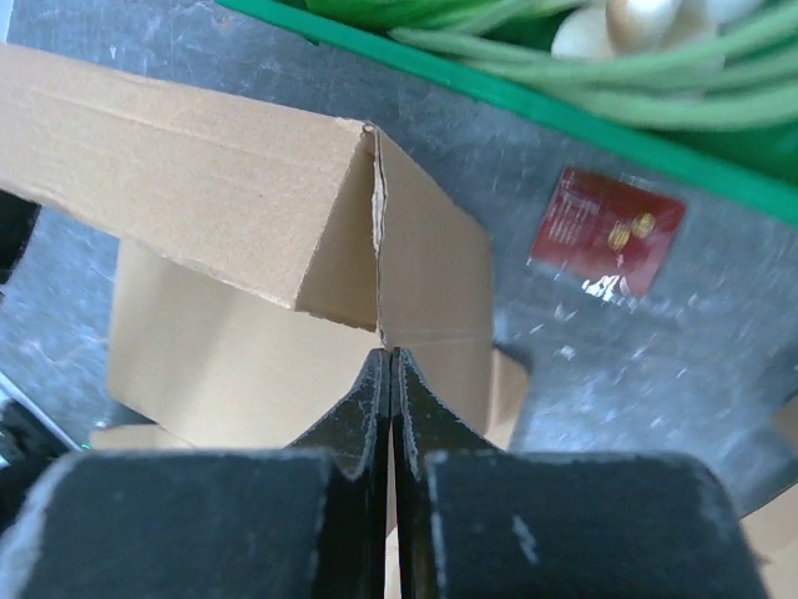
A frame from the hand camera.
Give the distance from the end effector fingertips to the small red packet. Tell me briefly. Distance is 7.6 inches.
